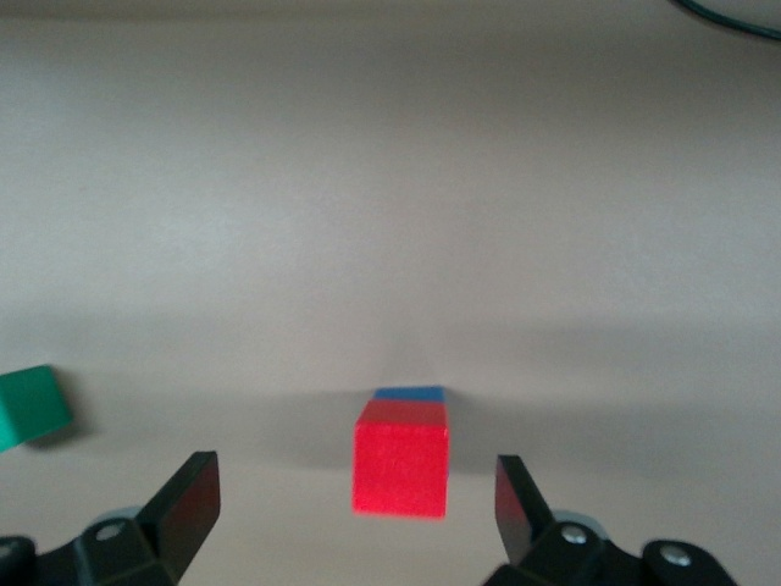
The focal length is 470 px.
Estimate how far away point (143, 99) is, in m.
0.348
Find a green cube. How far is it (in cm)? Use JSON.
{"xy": [29, 407], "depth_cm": 33.1}
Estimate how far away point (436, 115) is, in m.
0.333
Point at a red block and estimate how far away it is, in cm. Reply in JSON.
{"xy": [402, 462], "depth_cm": 25.3}
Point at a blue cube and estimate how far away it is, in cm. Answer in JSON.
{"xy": [410, 394], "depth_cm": 32.3}
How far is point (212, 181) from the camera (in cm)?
34.6
